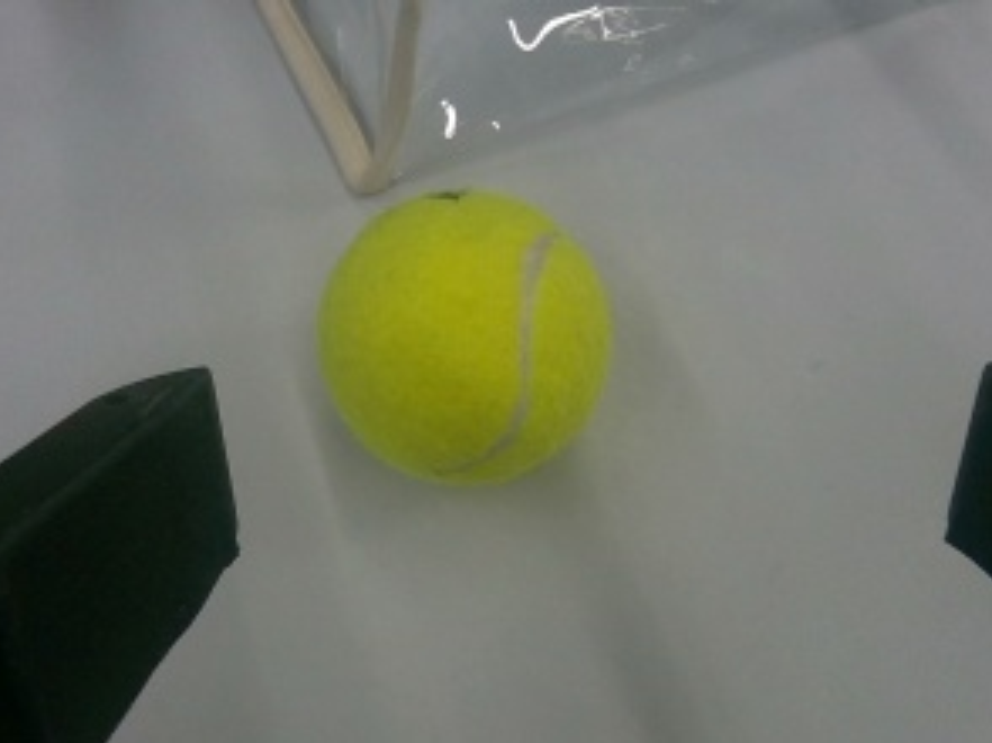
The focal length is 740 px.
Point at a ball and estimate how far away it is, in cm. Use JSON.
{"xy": [470, 332], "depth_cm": 14.0}
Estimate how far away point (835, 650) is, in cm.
17.8
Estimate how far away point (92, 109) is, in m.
0.237
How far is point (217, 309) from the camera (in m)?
0.209
